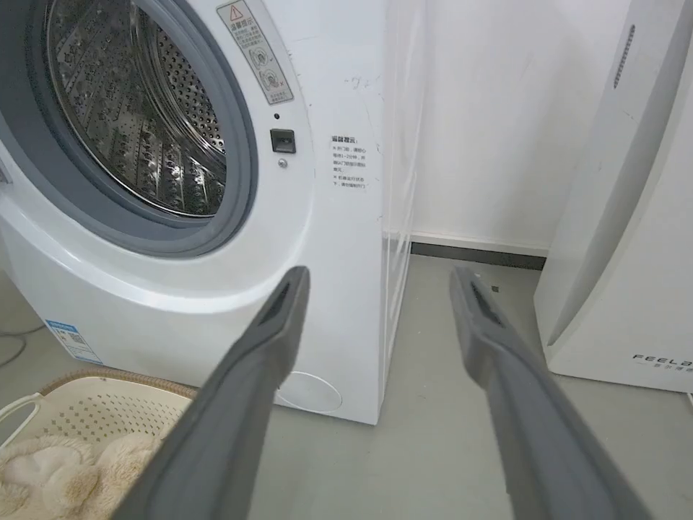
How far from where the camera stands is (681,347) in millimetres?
515

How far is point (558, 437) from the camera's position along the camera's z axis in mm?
61

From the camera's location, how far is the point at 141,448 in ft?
1.573

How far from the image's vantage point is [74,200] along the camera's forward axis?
48.4 cm

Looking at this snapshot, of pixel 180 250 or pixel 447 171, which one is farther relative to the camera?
pixel 447 171

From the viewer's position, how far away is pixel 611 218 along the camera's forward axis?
0.469 meters

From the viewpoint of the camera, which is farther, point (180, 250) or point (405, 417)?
point (405, 417)

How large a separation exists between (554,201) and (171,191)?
803 mm

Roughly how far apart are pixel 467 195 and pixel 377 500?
2.183 feet

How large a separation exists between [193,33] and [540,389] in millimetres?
359

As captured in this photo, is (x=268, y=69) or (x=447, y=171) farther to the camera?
(x=447, y=171)

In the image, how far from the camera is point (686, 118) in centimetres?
34.5

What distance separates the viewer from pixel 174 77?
2.088 ft

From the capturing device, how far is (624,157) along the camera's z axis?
425mm

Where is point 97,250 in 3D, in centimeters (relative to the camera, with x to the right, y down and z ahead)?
(-35.1, -1.4, 52.3)

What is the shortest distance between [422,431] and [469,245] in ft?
1.685

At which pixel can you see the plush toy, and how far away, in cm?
[56,469], 43.9 cm

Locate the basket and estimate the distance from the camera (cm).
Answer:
(79, 411), 56.1 cm

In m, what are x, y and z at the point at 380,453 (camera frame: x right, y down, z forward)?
(0.056, 0.311, 0.568)
